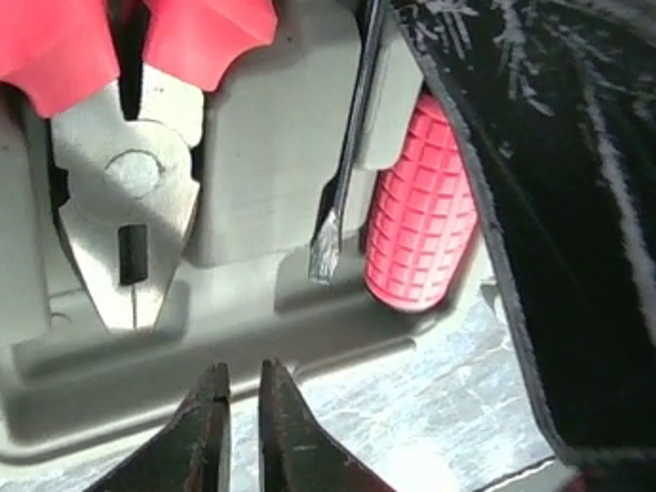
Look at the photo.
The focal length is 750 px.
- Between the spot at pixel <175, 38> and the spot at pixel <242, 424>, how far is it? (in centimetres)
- roughly 13.5 centimetres
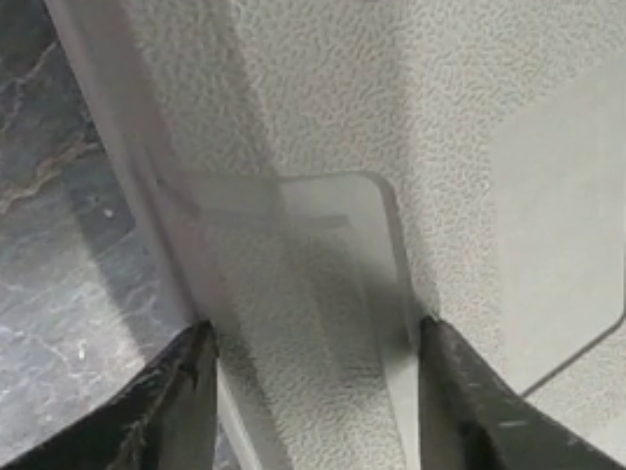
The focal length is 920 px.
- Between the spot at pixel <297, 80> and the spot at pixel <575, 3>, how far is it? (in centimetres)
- roughly 4.6 centimetres
